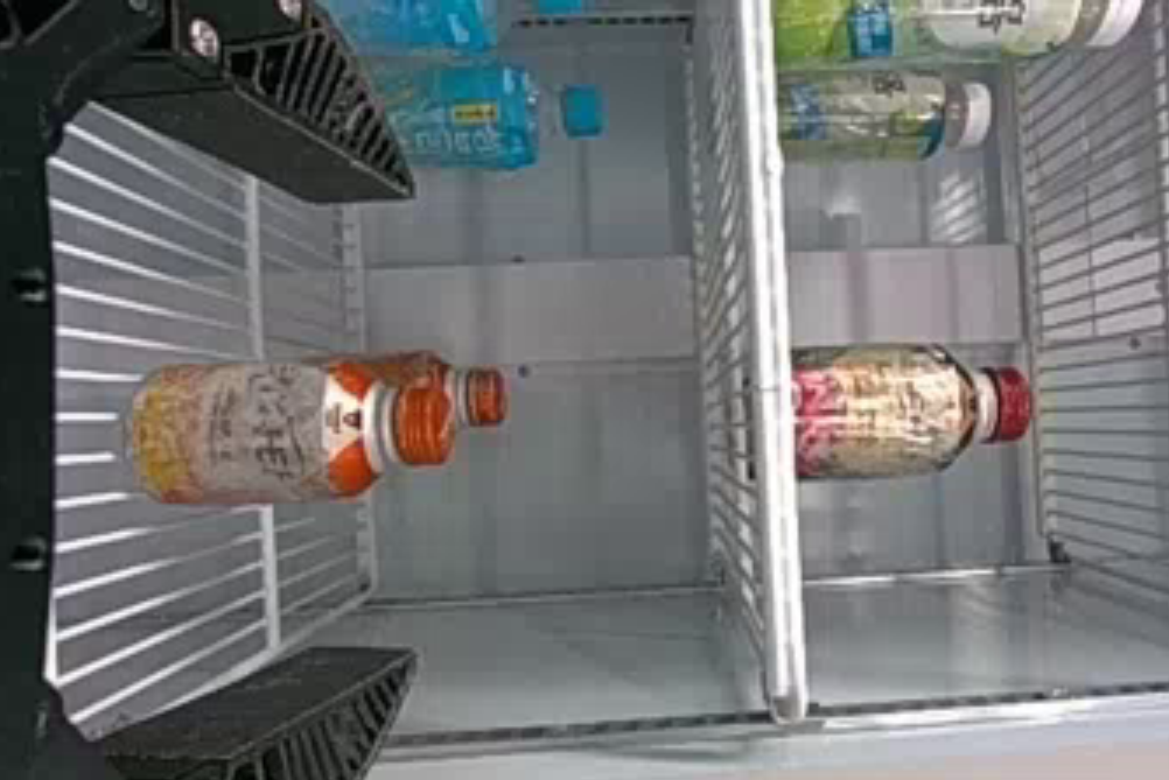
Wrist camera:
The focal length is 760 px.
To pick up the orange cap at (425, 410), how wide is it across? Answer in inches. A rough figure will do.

roughly 1 in

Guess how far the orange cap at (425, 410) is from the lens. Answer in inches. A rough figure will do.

It's roughly 14 in from the lens.

